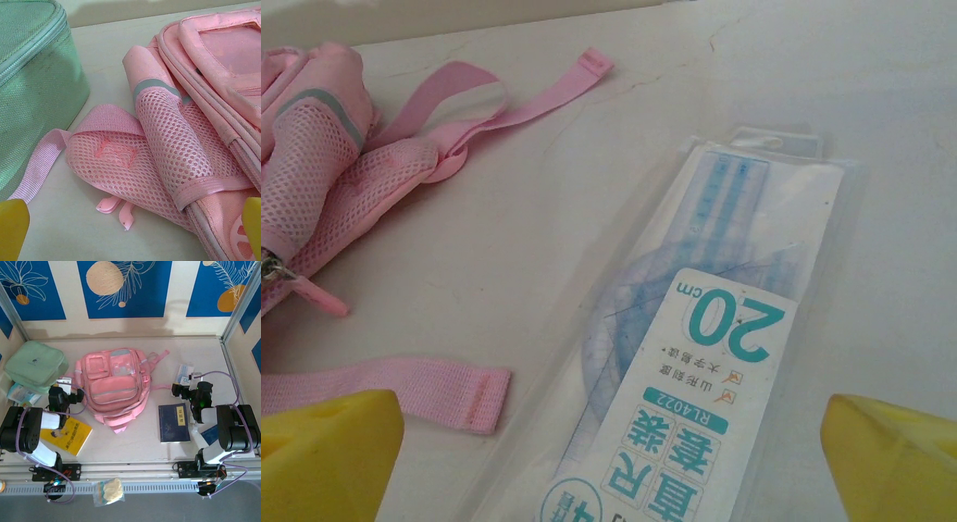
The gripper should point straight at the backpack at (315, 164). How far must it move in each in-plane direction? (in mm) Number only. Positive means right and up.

-144, 22

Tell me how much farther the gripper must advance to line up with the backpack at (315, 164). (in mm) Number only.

134

